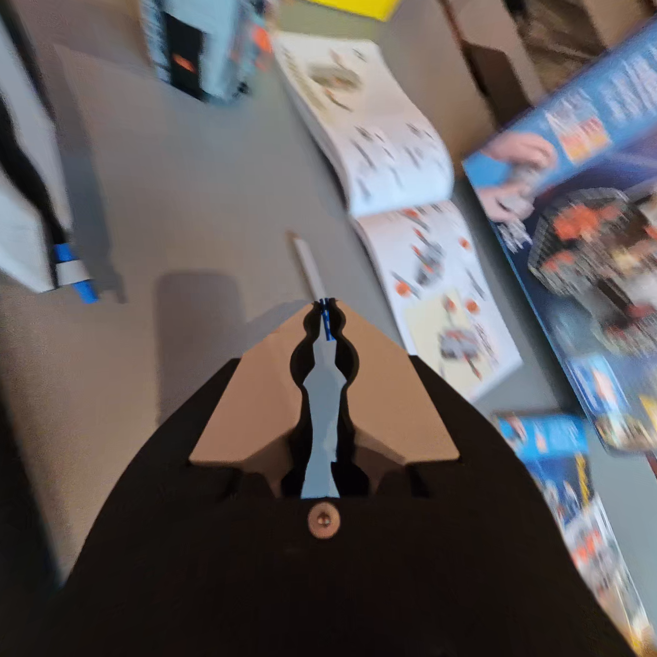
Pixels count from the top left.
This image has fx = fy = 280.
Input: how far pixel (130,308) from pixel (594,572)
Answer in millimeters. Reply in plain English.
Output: Best guess: 435 millimetres.
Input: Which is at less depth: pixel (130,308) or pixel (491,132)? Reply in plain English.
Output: Pixel (130,308) is the nearer one.
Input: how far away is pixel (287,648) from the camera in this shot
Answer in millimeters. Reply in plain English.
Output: Approximately 37 millimetres.
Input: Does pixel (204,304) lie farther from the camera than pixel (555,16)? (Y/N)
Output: N
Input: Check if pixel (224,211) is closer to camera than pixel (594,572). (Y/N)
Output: Y
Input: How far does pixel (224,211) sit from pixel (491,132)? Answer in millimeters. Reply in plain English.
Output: approx 359 millimetres
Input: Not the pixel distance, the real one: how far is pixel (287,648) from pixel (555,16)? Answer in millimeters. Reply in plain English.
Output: Close to 4462 millimetres.
